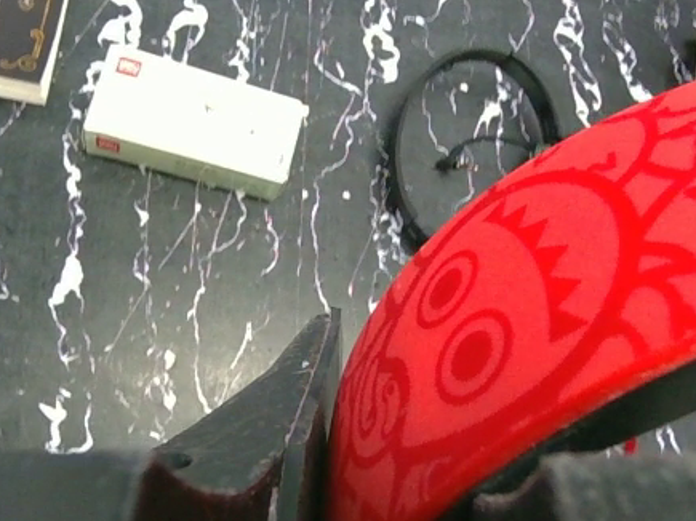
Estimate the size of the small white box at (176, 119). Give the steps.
Physical span ~ 11.1 cm
Edge pixels: (93, 95), (293, 153)
Span in the image = sqrt((293 - 93)**2 + (153 - 95)**2) = 208 px
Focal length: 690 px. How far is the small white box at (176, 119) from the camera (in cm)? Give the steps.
Depth = focal length * physical span / span in the image = 690 * 11.1 / 208 = 36.8 cm
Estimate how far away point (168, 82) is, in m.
0.383
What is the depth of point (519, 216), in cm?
7.5
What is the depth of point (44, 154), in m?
0.385
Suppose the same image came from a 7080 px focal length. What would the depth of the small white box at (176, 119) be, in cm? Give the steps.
Depth = focal length * physical span / span in the image = 7080 * 11.1 / 208 = 377.8 cm
